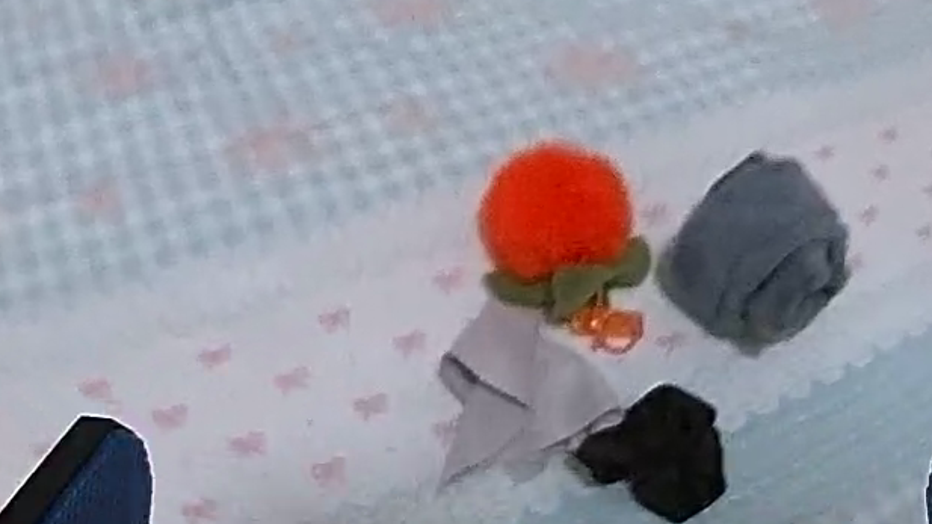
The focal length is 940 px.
Between the rolled grey cloth located at <754, 252> and the image centre, which has the larger pixel x-coordinate, the centre or the object?
The object.
Which border of the frame, left or right, lies furthest from the crumpled black cloth located at <656, 449>?
Left.
